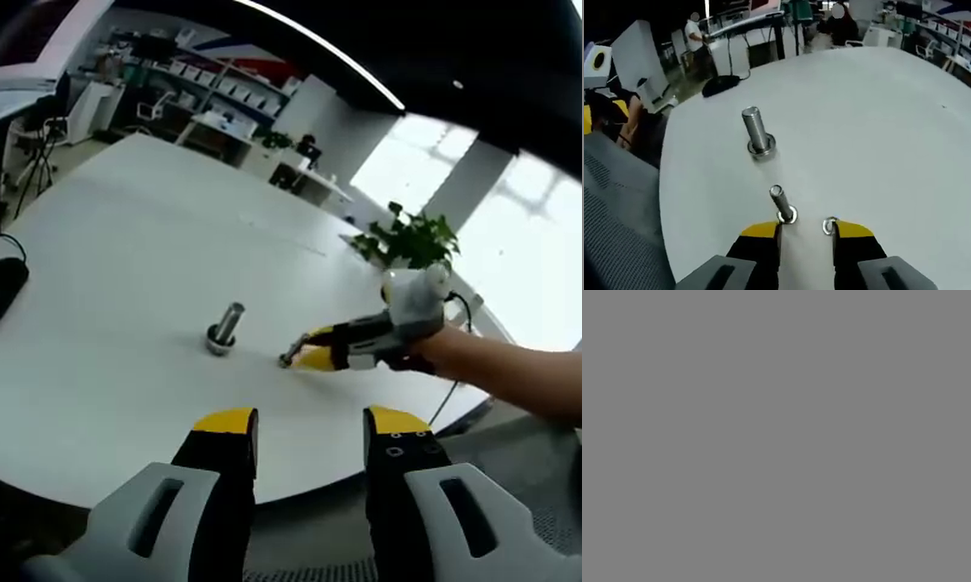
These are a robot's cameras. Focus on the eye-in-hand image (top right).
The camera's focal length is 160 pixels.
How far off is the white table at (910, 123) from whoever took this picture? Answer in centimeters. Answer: 19.7
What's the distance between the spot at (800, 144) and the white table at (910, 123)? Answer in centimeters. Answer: 19.8
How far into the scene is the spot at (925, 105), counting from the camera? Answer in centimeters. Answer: 22.6
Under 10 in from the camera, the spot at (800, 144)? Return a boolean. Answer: True
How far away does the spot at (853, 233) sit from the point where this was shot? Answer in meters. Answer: 0.072
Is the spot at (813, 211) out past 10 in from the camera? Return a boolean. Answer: False
